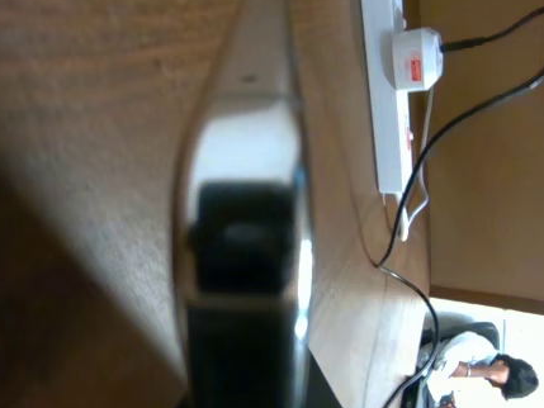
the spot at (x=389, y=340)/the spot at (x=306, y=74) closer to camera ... The spot at (x=306, y=74).
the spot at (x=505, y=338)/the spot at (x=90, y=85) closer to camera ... The spot at (x=90, y=85).
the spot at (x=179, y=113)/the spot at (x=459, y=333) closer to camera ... The spot at (x=179, y=113).
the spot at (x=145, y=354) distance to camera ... 13 cm.
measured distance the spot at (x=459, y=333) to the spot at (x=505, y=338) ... 27 cm.
